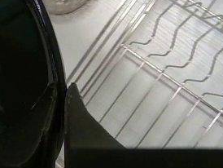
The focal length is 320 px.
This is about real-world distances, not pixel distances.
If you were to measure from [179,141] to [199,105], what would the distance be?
5.8 centimetres

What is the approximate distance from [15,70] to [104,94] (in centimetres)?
31.2

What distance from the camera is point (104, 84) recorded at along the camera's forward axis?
0.49 m

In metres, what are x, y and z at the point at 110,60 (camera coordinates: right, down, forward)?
(-0.001, -0.037, 0.489)

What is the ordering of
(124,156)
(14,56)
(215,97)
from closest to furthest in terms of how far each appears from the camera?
(124,156) < (14,56) < (215,97)

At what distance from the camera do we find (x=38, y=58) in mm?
164

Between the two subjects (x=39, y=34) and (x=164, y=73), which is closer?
(x=39, y=34)

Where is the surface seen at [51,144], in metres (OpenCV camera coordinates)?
(-0.015, 0.015, 0.079)

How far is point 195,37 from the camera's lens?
477mm

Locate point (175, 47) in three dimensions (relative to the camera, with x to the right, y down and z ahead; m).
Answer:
(0.093, -0.054, 0.479)

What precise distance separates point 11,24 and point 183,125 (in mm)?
355

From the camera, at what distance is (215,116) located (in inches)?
18.40

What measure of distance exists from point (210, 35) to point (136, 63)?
11.4cm

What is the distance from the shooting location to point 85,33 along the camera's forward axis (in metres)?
0.49

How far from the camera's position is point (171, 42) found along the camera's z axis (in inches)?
18.91

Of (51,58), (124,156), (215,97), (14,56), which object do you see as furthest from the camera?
(215,97)

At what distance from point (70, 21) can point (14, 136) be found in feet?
1.42

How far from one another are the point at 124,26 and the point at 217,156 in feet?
1.52

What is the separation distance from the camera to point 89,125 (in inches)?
3.71

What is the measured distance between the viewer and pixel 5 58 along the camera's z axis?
17.9 cm

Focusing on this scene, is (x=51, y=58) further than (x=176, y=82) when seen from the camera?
No

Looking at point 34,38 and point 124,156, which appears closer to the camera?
point 124,156

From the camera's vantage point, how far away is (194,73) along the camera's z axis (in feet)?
1.55
